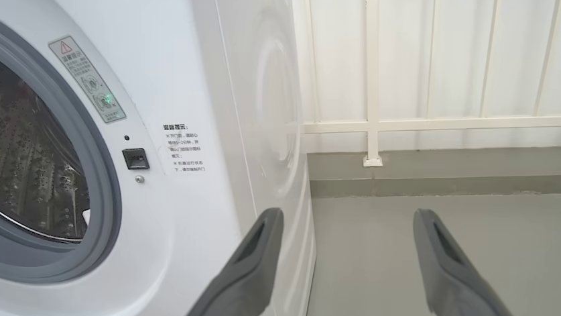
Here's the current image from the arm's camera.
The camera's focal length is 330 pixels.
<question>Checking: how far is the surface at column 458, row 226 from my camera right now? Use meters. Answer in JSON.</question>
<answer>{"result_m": 0.95}</answer>
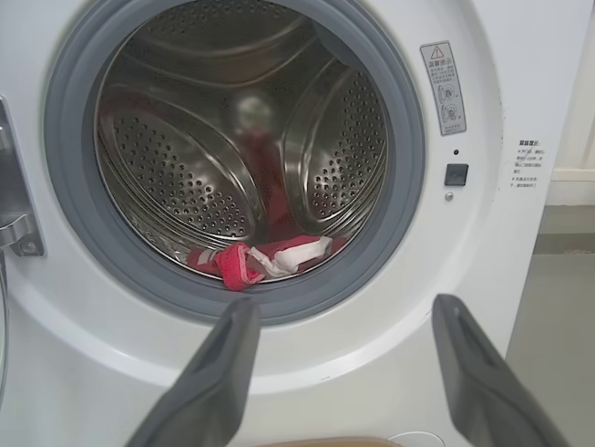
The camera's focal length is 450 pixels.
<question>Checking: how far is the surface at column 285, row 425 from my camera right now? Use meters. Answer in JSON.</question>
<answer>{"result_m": 0.52}</answer>
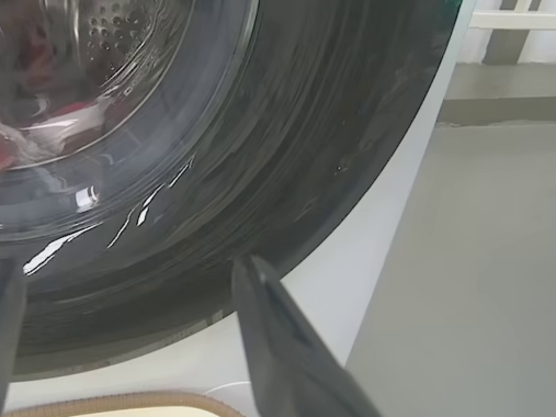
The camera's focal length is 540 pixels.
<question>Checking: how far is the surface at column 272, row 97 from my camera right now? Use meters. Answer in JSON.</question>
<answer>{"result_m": 0.32}</answer>
